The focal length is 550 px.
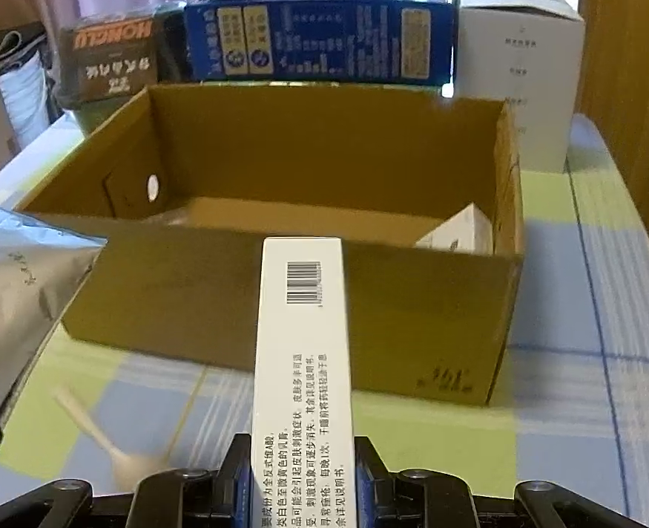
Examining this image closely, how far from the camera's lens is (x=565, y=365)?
15.06 inches

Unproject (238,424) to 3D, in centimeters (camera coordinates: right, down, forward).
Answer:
(-5.7, 10.7, 35.8)

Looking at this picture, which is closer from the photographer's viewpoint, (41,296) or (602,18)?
(41,296)

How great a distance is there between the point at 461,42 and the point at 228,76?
0.252m

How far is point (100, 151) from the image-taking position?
17.29 inches

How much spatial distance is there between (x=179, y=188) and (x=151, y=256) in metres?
0.251

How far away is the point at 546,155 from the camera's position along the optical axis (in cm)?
58.2

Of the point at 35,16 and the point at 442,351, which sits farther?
the point at 35,16

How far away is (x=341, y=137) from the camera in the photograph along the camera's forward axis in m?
0.490

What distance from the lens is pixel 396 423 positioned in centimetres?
35.3

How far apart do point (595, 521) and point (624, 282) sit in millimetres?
441

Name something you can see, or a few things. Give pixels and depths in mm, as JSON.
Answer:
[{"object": "medicine carton", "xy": [302, 382], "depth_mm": 133}]

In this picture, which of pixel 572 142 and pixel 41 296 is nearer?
pixel 41 296

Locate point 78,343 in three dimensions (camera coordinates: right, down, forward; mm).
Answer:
(-203, 63, 423)

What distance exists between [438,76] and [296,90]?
0.160 meters

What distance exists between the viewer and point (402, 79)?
1.803ft

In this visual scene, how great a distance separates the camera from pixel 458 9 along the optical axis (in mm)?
502

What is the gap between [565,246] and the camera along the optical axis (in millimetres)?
492
